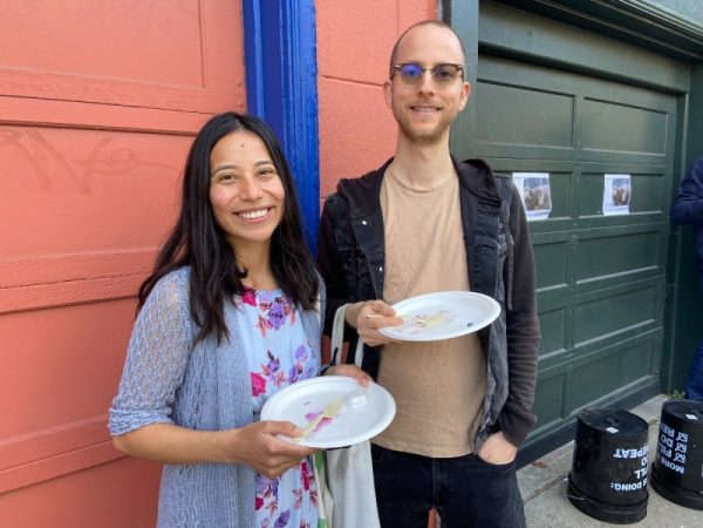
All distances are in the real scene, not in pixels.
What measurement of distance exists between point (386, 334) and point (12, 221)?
1.20 m

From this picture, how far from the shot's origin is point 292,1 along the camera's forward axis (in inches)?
77.5

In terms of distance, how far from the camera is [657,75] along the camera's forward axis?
4105 mm

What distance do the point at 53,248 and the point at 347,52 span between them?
1420mm

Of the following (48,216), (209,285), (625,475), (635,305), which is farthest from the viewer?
(635,305)

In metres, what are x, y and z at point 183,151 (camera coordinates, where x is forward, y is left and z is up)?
(1.92, 0.64, 0.42)

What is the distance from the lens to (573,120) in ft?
11.8

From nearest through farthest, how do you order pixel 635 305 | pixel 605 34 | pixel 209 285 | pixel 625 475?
pixel 209 285 < pixel 625 475 < pixel 605 34 < pixel 635 305

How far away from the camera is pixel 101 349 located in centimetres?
176

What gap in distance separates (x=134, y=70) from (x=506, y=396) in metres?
1.70

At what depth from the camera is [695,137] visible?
4.39m

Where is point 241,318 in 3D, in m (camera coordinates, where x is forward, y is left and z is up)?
(1.34, 0.29, -0.14)

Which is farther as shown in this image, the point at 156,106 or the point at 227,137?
the point at 156,106

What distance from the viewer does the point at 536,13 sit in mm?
3078

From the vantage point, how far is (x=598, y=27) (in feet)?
11.1

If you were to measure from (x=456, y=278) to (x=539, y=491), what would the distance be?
2338mm

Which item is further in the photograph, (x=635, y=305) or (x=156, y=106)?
(x=635, y=305)

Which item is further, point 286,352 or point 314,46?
point 314,46

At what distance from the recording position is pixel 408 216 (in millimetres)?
1718

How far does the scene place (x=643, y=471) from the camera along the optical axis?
115 inches

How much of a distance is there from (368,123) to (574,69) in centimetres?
198

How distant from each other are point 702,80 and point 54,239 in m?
5.04

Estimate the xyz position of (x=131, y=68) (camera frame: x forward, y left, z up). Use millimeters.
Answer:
(1776, 769, 683)
